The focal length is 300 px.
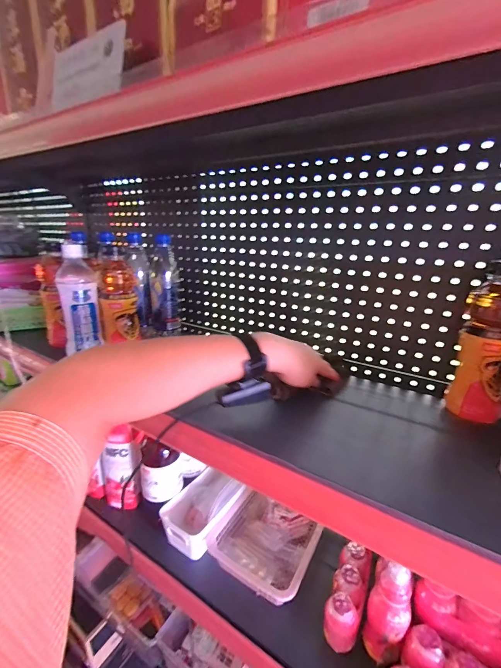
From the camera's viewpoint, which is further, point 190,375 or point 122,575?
point 122,575

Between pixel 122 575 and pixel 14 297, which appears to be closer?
pixel 14 297

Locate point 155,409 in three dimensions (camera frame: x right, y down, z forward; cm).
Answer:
(-9.5, 7.5, 30.1)

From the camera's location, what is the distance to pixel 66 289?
0.528 meters

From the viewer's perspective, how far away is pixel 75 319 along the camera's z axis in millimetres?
547

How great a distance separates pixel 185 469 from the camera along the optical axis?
648 millimetres

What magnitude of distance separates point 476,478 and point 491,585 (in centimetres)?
12.0

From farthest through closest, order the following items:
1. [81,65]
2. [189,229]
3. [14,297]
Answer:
[14,297], [189,229], [81,65]

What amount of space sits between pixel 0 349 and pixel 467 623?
0.913 m

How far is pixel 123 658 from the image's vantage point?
101.4 cm

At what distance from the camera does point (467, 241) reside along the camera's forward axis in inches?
16.81

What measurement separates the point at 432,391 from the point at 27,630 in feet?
1.791

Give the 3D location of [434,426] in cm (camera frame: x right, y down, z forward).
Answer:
(24.9, 12.5, 41.0)

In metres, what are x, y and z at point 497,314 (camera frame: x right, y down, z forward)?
(0.312, -0.025, 0.382)

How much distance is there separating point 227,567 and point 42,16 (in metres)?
0.923

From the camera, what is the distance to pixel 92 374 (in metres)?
0.266

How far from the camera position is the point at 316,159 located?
0.504 m

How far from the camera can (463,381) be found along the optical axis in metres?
0.424

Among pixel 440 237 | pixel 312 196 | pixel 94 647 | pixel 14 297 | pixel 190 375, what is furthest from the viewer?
pixel 94 647

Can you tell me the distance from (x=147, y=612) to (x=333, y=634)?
1.980ft

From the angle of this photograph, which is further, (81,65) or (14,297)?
(14,297)

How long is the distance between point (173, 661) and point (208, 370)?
0.806m

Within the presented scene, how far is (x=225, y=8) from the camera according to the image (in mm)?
295
